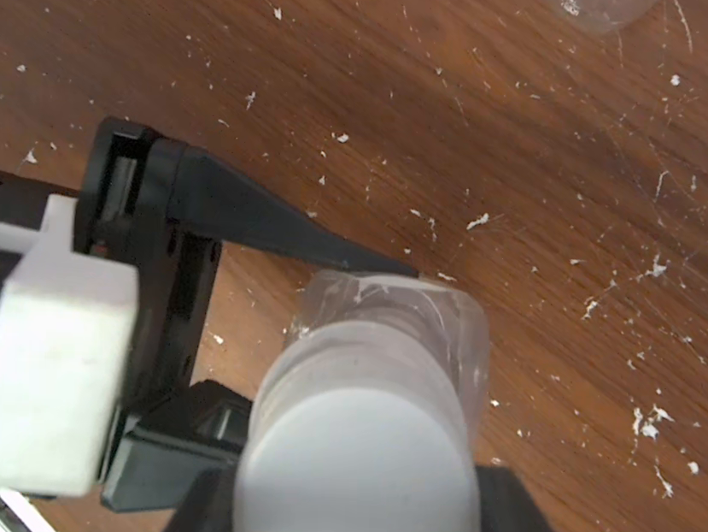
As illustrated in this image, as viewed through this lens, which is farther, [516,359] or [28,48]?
[28,48]

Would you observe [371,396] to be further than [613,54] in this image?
No

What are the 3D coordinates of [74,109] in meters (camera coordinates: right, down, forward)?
(-0.168, -0.089, 0.329)

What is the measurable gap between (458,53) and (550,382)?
0.550 feet

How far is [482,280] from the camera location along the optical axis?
0.306 meters

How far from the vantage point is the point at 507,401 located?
303 millimetres

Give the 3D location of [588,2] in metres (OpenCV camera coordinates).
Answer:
(0.115, -0.122, 0.272)

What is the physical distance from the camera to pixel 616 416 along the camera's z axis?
299mm

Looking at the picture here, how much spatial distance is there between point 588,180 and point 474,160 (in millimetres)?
59

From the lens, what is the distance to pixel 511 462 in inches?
11.90

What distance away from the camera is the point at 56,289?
0.296 feet

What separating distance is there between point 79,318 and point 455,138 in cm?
25.1

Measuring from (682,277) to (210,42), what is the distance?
280 millimetres

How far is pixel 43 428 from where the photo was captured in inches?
3.61

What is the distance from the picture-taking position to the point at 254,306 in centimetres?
31.6

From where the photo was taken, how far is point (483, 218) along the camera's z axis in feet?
1.007

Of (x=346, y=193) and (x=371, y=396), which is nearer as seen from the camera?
(x=371, y=396)

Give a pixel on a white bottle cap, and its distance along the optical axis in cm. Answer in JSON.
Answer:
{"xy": [357, 523], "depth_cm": 9.0}
